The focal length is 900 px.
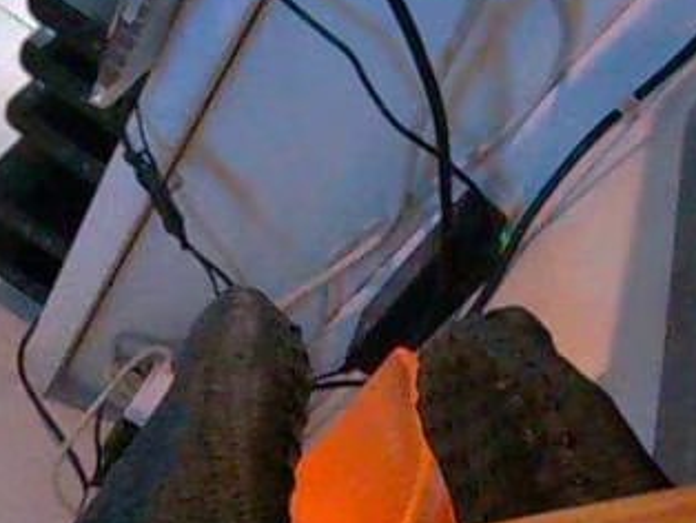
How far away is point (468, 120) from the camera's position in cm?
50.0

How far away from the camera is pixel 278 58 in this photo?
1.659 feet

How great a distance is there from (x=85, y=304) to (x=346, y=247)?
260mm

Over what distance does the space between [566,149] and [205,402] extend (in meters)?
0.435

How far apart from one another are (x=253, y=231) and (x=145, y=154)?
0.301 feet

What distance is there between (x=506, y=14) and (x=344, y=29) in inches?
3.37

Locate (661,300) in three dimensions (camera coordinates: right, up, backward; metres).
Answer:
(0.114, -0.014, -0.327)

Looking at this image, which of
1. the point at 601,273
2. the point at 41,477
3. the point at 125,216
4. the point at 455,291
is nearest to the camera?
the point at 601,273

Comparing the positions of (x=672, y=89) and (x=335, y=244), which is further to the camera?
(x=335, y=244)

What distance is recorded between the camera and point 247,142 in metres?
0.559

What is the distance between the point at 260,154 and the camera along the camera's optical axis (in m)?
0.562

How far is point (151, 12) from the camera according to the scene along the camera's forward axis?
476 millimetres

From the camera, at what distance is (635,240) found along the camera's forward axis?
0.375 m

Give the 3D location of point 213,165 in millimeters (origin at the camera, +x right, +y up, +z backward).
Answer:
(-89, 64, -582)

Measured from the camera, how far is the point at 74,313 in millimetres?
745

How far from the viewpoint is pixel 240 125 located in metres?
0.550

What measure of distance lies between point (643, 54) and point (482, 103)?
8.9 centimetres

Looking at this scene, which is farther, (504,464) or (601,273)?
(601,273)

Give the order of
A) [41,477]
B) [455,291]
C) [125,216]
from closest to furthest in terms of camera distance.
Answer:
[455,291], [125,216], [41,477]

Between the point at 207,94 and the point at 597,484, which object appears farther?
the point at 207,94

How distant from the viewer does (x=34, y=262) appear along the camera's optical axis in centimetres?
80.9

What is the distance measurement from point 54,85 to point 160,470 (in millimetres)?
644

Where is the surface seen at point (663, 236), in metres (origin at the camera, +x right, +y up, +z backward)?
(0.125, 0.010, -0.356)
